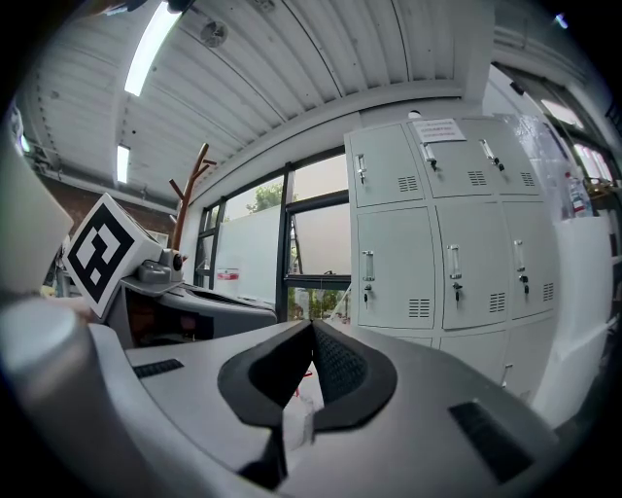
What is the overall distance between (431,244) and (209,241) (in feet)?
11.21

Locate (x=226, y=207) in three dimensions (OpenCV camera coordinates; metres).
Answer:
(-1.674, -0.772, 2.570)

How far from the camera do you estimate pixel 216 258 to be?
2.40 meters

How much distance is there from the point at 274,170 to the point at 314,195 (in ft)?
2.76

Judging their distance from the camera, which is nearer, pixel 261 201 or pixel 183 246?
pixel 261 201

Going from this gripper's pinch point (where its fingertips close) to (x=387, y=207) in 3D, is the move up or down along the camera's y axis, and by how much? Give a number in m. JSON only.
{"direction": "up", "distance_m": 0.201}

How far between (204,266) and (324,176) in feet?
9.64

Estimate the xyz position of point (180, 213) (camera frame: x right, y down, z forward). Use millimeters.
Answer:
(-530, -135, 461)

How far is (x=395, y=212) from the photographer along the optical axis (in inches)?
19.23

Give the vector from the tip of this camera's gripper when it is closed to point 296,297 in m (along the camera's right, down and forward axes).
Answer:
(-0.174, 0.515, 1.507)

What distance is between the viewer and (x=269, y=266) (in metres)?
1.74

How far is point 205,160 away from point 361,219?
0.76 m

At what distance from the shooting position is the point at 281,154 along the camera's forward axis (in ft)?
5.53

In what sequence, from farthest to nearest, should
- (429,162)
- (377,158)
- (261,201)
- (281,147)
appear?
(261,201), (281,147), (377,158), (429,162)

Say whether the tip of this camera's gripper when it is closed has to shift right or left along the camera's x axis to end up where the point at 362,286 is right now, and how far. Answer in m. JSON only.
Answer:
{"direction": "right", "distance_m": 0.184}

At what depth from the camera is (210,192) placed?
242.4cm

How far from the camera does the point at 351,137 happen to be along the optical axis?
62.9 cm

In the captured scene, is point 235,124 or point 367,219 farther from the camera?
point 235,124

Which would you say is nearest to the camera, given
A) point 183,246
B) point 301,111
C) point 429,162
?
point 429,162

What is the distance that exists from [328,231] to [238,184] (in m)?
1.87

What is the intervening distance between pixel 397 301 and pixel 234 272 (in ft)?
4.07

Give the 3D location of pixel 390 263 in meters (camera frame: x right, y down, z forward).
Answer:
(0.267, 0.055, 0.470)

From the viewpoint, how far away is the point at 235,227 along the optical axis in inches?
87.96

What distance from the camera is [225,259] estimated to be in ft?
3.91

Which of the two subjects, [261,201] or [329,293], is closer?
[329,293]

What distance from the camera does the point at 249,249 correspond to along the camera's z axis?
197.5 cm

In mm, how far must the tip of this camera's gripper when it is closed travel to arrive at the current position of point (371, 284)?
446
